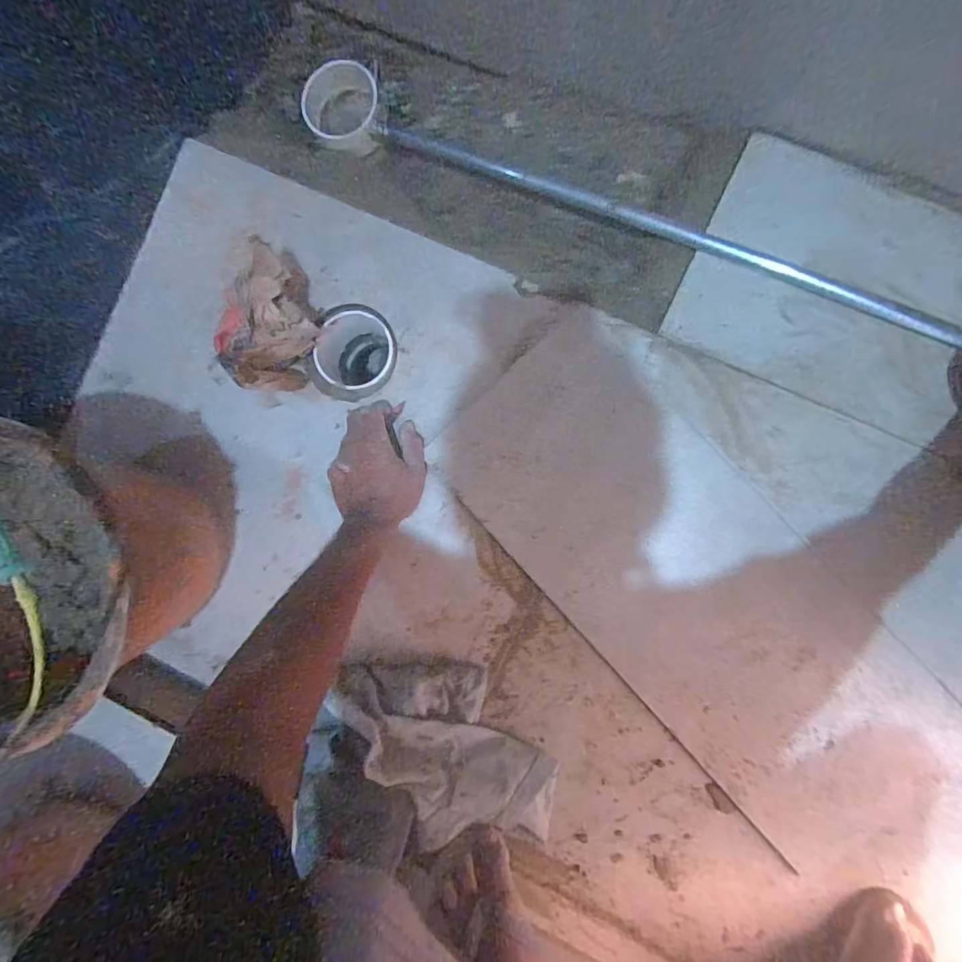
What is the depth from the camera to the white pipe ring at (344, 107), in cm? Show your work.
Opposite edges: (341, 59), (341, 151)
Real span across the view ≈ 11.5 cm
Span in the image = 151 − 59 = 92 px
Focal length ≈ 480 px
Distance = focal length × real span / span in the image = 480 × 11.5 / 92 = 60.0 cm
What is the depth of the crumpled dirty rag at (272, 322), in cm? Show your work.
Opposite edges: (260, 237), (261, 390)
Real span across the view ≈ 16.4 cm
Span in the image = √((261 − 260)² + (390 − 237)²) = 153 px
Distance = focal length × real span / span in the image = 480 × 16.4 / 153 = 51.5 cm
